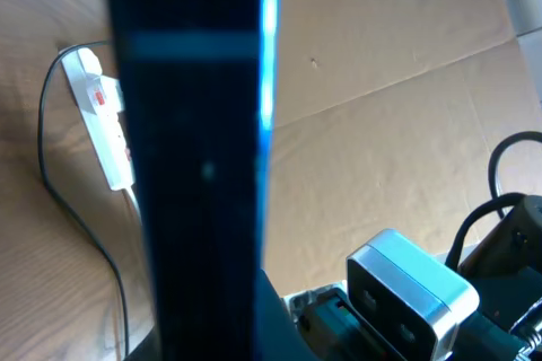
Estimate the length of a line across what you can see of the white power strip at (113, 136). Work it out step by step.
Actual size ≈ 19.7 cm
Endpoints: (81, 48), (131, 185)
Apparent size = sqrt((131 - 81)^2 + (185 - 48)^2) = 146 px
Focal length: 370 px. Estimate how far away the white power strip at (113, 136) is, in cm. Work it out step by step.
Depth = focal length * actual size / apparent size = 370 * 19.7 / 146 = 49.9 cm
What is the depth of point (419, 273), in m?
0.133
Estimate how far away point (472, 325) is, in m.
0.127
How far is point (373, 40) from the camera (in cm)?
79.9
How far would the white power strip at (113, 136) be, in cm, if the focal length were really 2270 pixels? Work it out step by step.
Depth = focal length * actual size / apparent size = 2270 * 19.7 / 146 = 306.3 cm
